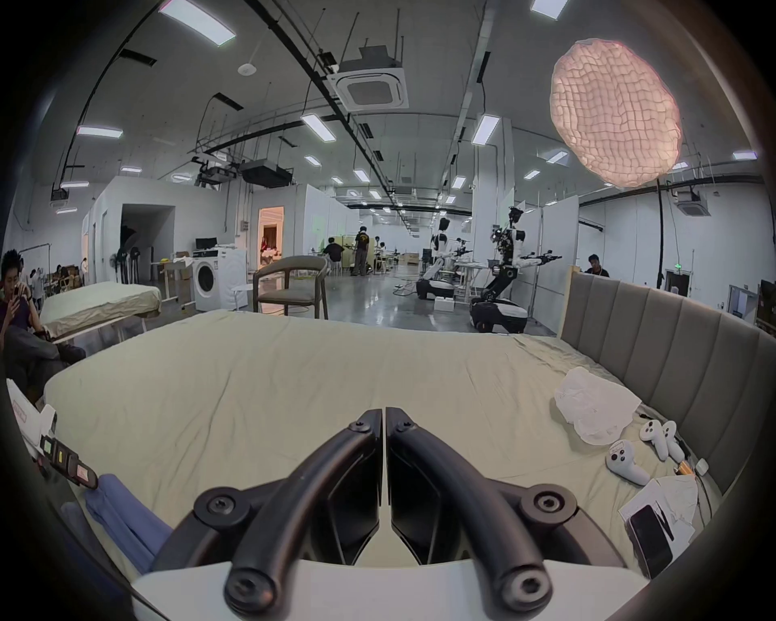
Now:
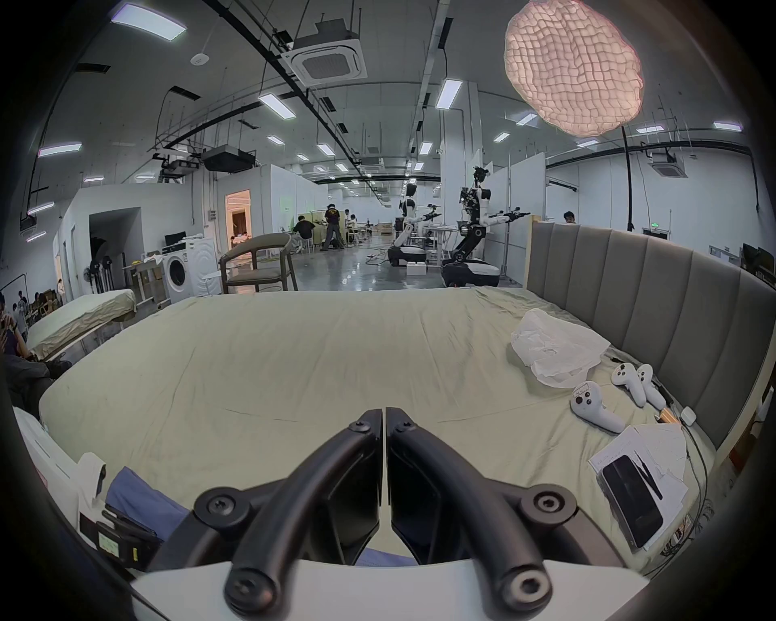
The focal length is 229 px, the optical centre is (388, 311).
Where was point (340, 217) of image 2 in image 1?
[369, 243]
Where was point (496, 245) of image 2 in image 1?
[524, 286]
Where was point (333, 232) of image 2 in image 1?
[361, 257]
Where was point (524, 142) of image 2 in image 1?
[554, 180]
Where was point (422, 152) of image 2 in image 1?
[455, 185]
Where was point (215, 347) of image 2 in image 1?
[253, 375]
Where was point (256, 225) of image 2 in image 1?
[287, 242]
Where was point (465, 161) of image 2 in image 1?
[497, 198]
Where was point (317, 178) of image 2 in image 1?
[350, 202]
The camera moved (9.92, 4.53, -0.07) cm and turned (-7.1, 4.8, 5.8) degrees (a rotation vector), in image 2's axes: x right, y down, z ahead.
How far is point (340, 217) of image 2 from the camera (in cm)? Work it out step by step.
Match in image 1: (369, 243)
Lens distortion: small
Corrected for the turn = (369, 243) rotated by (7.1, -4.8, -5.8) degrees = (339, 213)
Parallax in y = 213 − 217 = -4 px, too small to triangulate
Depth by eye ≈ 678.4 cm
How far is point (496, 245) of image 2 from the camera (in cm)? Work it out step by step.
Match in image 1: (524, 286)
Lens distortion: too large to triangulate
Depth by eye ≈ 351.7 cm
